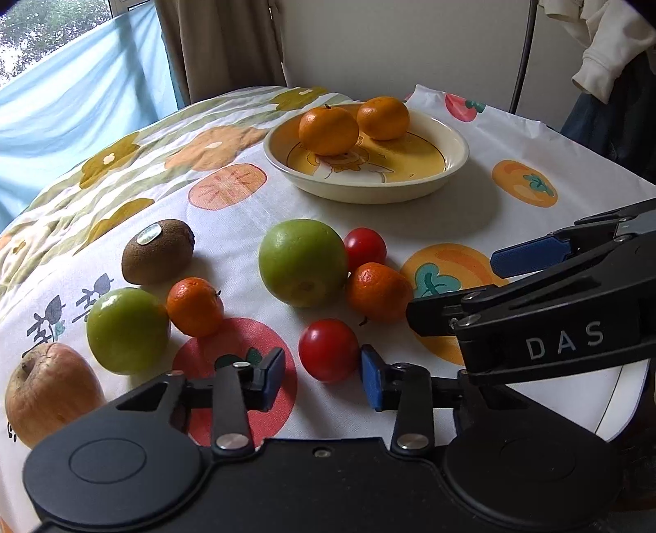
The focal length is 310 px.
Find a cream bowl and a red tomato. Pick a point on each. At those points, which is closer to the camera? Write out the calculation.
Cream bowl: pixel (447, 172), depth: about 21.6 cm
Red tomato: pixel (328, 351), depth: about 13.8 cm
Depths: 13.8 < 21.6
Closer: red tomato
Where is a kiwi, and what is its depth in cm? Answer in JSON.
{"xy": [158, 257], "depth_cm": 19.5}
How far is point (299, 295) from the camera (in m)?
0.17
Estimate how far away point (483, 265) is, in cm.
20.2
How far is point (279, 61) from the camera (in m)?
1.19
